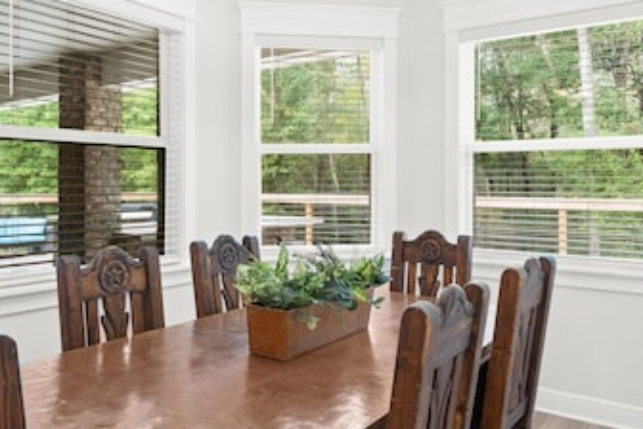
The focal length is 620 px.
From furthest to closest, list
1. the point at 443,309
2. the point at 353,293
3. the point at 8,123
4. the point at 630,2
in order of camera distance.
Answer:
the point at 630,2 > the point at 8,123 > the point at 353,293 > the point at 443,309

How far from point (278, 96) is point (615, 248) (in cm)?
223

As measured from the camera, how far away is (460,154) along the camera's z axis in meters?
4.08

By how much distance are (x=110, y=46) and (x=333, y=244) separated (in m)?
1.92

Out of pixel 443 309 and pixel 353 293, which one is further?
pixel 353 293

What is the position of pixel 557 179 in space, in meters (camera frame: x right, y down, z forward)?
(1.41, -0.22, 3.84)

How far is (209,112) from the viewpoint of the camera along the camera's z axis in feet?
12.6

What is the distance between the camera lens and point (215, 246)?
2727 millimetres

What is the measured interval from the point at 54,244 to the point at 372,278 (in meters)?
1.78

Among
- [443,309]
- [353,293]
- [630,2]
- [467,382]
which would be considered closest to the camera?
[443,309]

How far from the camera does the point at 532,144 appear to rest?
3.88 metres

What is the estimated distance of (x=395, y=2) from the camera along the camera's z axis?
4.19m

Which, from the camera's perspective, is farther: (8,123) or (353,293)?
(8,123)

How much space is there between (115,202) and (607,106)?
2.86 metres

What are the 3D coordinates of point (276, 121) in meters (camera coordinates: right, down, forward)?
(-0.31, -0.62, 4.10)

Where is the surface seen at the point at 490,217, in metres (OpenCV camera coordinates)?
(1.08, 0.02, 4.08)

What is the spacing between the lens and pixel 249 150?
13.1 feet

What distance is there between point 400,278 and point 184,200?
139 cm

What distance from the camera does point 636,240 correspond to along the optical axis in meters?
3.64

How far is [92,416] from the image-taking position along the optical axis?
4.57ft

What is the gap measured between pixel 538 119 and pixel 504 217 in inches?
25.0

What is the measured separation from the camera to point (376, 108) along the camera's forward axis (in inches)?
166

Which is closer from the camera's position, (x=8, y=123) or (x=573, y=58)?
(x=8, y=123)
